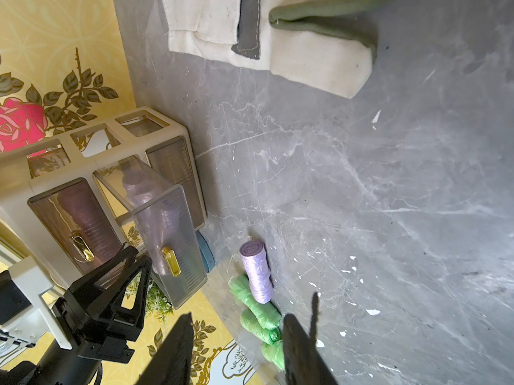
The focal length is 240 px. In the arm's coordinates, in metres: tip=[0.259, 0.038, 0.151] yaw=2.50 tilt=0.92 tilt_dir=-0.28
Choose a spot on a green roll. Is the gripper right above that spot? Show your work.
Green roll: at (265, 311)
Spot straight below the gripper: (399, 174)
Offset right in the picture ≈ -0.071 m
Offset up in the picture ≈ -0.326 m
Picture right, in the arm's axes = (cos(yaw), sin(yaw)) = (cos(2.50), sin(2.50)) = (-0.801, 0.598)
Picture up, in the arm's axes = (-sin(yaw), cos(yaw)) = (-0.598, -0.801)
Move = offset right * picture right + offset up * picture up = -0.071 * (-0.801, 0.598) + (-0.326) * (-0.598, -0.801) = (0.252, 0.219) m
New position = tip + move = (0.259, 0.038) + (0.252, 0.219) = (0.511, 0.257) m
Distance to move = sqrt(0.252^2 + 0.219^2) = 0.334 m
Lined up (within 0.02 m)? 0.334 >= 0.02, so no
